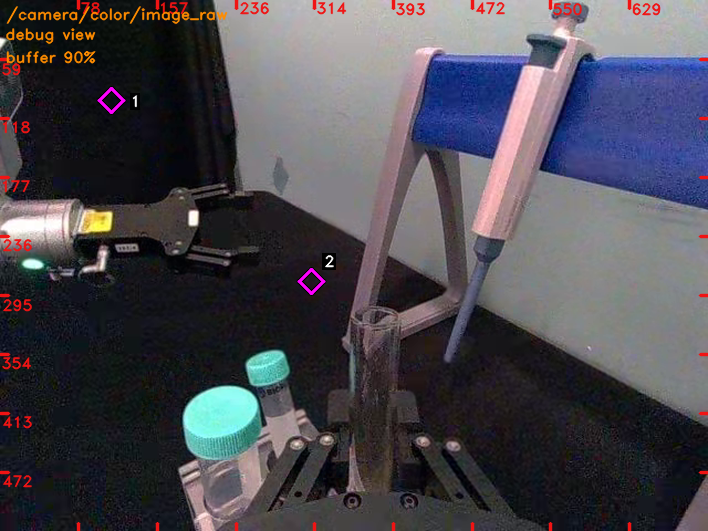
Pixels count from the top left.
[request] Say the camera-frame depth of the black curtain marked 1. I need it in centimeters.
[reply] 85.3
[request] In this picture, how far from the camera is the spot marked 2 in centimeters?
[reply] 57.0
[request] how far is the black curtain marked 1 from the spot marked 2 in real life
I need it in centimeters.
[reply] 61.6
